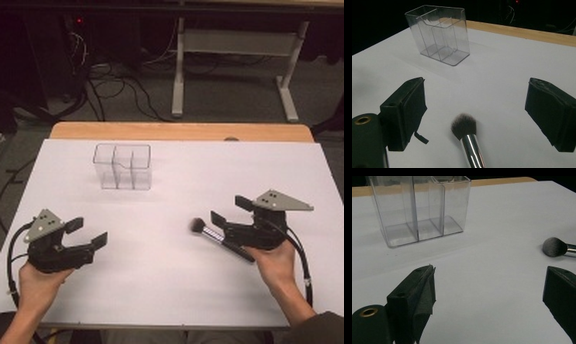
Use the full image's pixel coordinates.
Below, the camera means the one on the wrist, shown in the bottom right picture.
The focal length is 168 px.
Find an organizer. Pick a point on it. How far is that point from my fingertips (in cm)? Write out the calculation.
Where the fingertips would meet: at (488, 278), depth ≈ 11.2 cm
Organizer: at (420, 211), depth ≈ 22.6 cm
Ahead = object depth - fingertip depth = 22.6 - 11.2 = 11.4 cm
Right of the fingertips ≈ -8.1 cm
Down from the fingertips ≈ -8.4 cm
Straight-line distance = √(ahead² + right² + down²) = √(11.4² + (-8.1)² + (-8.4)²) = 16.3 cm
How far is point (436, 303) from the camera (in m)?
0.188
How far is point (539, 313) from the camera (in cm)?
20.1
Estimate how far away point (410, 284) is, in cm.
7.7
